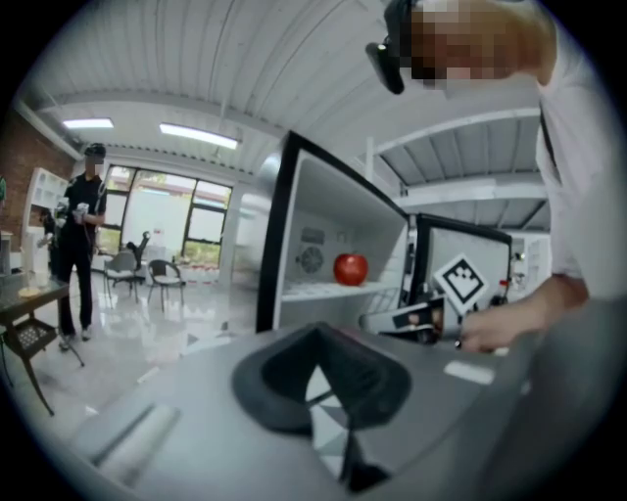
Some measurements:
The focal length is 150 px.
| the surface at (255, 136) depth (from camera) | 1.98 metres. |
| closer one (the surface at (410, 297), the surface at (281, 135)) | The surface at (410, 297). |
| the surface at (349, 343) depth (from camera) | 0.07 metres. |
